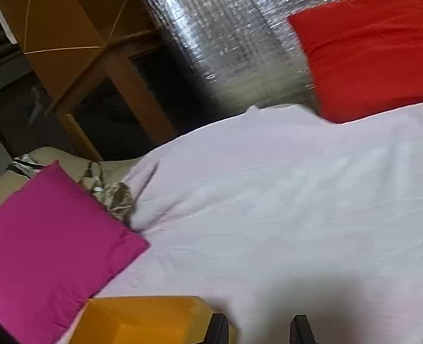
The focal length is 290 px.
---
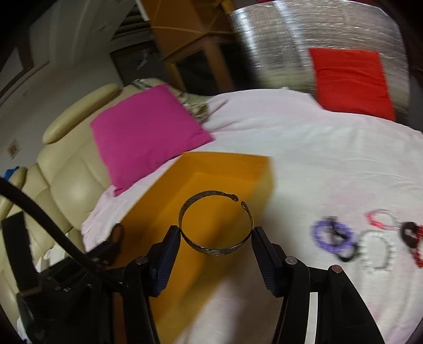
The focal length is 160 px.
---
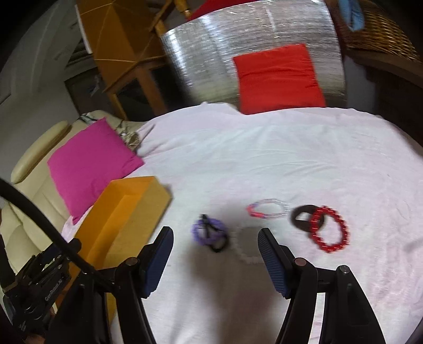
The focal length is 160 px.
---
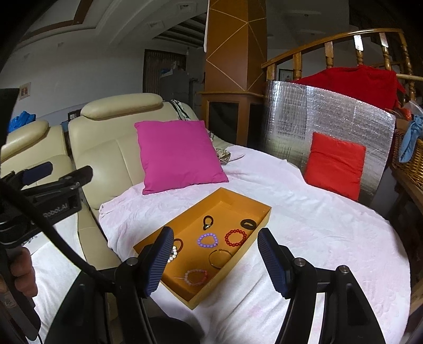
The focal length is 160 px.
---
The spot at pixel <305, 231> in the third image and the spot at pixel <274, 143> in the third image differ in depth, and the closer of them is the spot at pixel <305, 231> in the third image.
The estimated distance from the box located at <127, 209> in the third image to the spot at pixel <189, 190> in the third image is 17.4 cm.
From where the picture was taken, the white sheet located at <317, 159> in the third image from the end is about 27.5 cm away.
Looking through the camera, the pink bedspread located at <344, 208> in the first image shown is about 29.3 cm away.
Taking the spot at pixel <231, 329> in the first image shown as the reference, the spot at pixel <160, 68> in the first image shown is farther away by 71.0 cm.
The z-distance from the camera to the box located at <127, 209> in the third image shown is 36.2 cm.
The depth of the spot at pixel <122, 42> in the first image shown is 81.5 cm.
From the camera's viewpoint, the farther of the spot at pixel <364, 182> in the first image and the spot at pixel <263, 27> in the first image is the spot at pixel <263, 27> in the first image.
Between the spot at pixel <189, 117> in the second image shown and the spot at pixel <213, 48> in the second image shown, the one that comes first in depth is the spot at pixel <189, 117> in the second image shown.
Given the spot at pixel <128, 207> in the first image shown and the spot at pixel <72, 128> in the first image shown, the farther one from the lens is the spot at pixel <72, 128> in the first image shown.
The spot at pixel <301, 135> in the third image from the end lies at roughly 36.7 cm from the camera.
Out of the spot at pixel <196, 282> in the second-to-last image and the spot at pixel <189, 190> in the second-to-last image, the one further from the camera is the spot at pixel <189, 190> in the second-to-last image.
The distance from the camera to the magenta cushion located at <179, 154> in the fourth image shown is 68.8 cm.
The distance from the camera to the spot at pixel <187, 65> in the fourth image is 406.4 cm.
